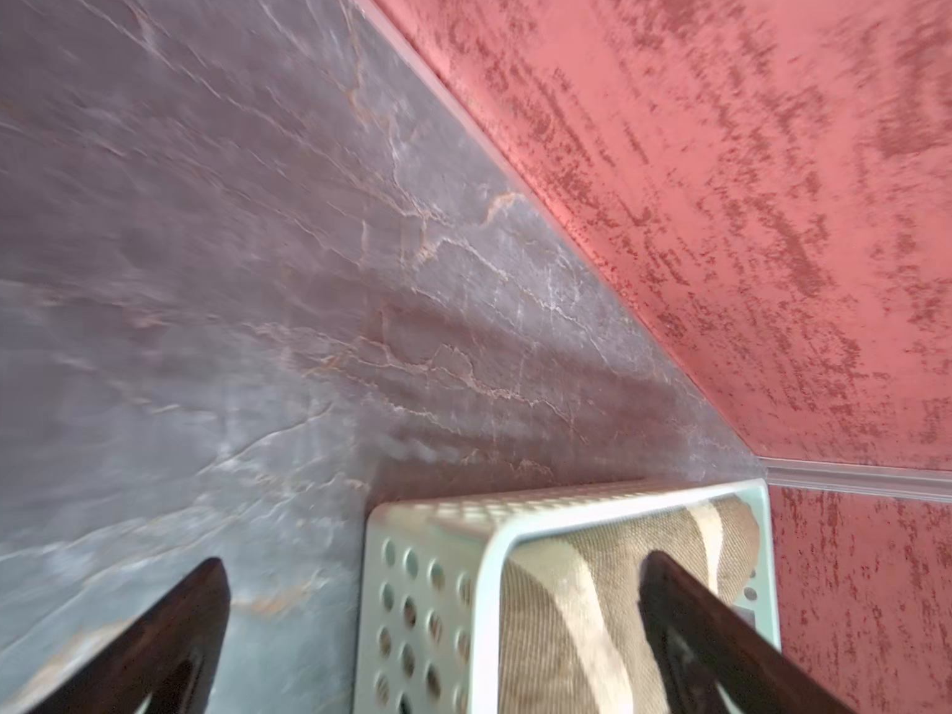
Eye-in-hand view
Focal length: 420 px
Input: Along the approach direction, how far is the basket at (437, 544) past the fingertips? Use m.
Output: Approx. 0.035 metres.
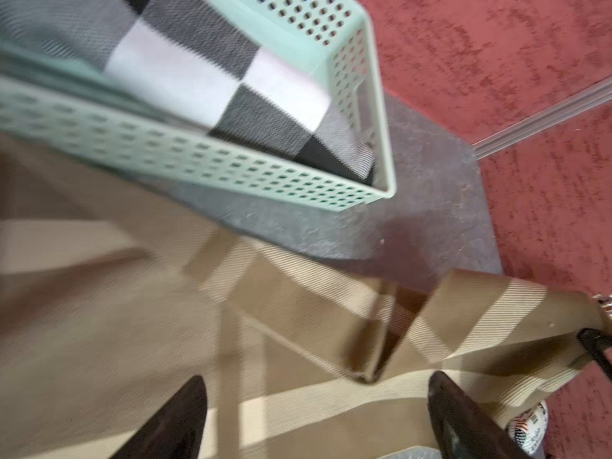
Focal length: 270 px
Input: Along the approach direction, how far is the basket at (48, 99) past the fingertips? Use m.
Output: Approx. 0.098 metres.
